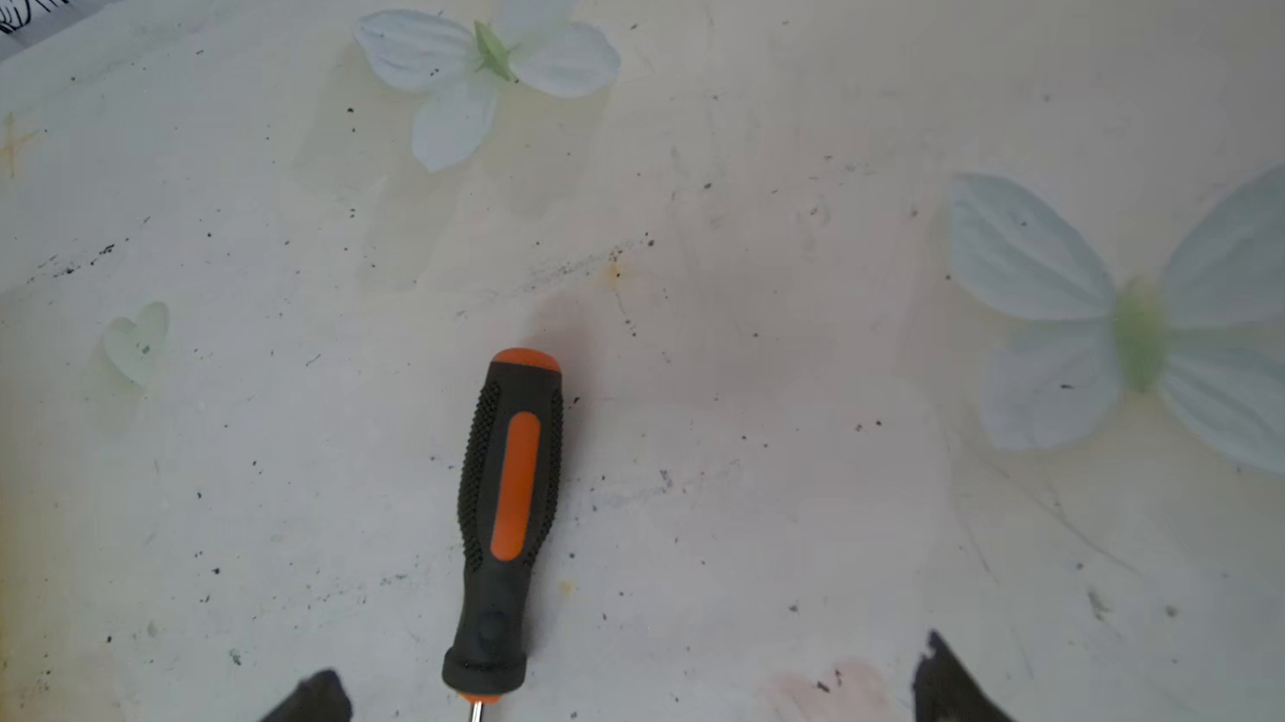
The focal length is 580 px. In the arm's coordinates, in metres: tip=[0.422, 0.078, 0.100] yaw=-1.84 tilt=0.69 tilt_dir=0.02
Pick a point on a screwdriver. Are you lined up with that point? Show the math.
Screwdriver: at (513, 454)
Spot straight below the gripper: (692, 597)
Gap right in the image ~ -0.049 m
Gap up in the image ~ 0.041 m
Image right, in the arm's axes = (cos(yaw), sin(yaw)) = (cos(-1.84), sin(-1.84)) = (-0.266, -0.964)
Image up, in the arm's axes = (-sin(yaw), cos(yaw)) = (0.964, -0.266)
Move = gap right * image right + gap up * image up = -0.049 * (-0.266, -0.964) + 0.041 * (0.964, -0.266) = (0.053, 0.036) m
New position = tip + move = (0.422, 0.078) + (0.053, 0.036) = (0.475, 0.114) m
Length of the move = sqrt(0.053**2 + 0.036**2) = 0.064 m
Lined up (within 0.02 m)? 0.064 >= 0.02, so no
